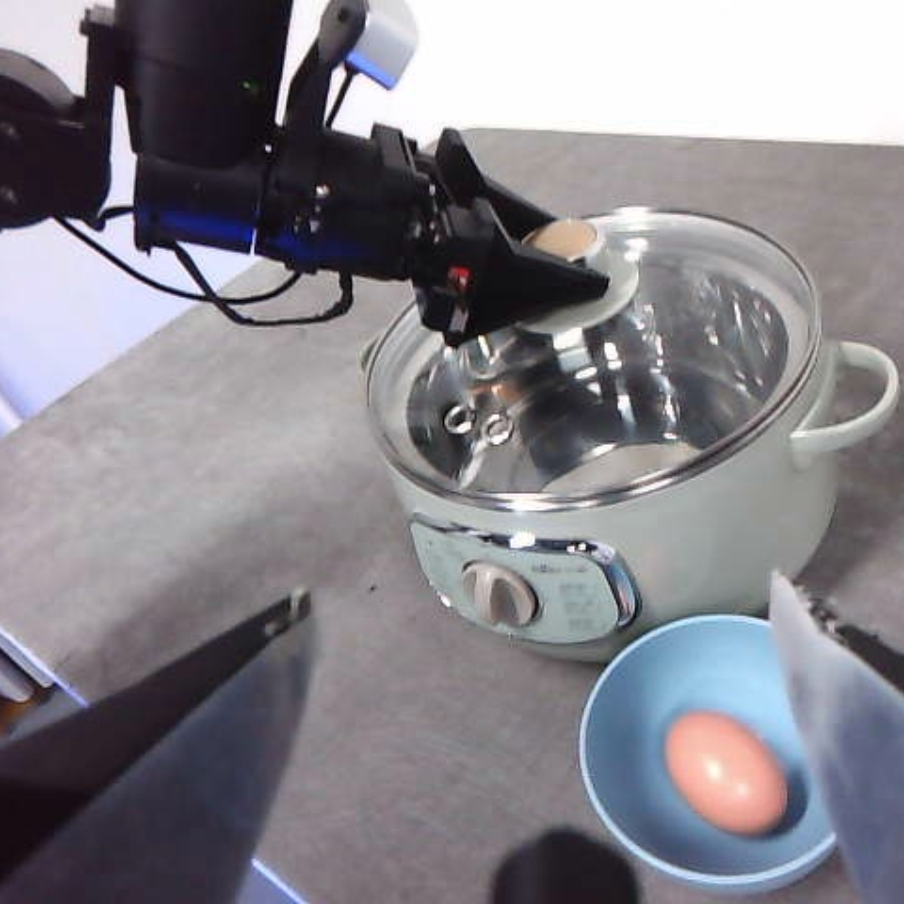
(1) If a gradient fades the image to black at its bottom edge, which of the lid or the egg at [726, 773] would be dimmed more?
Solution: The egg.
(2) Going from the top of the image toward the bottom, which do you get to later: the egg at [726, 773] or the lid?
Solution: The egg.
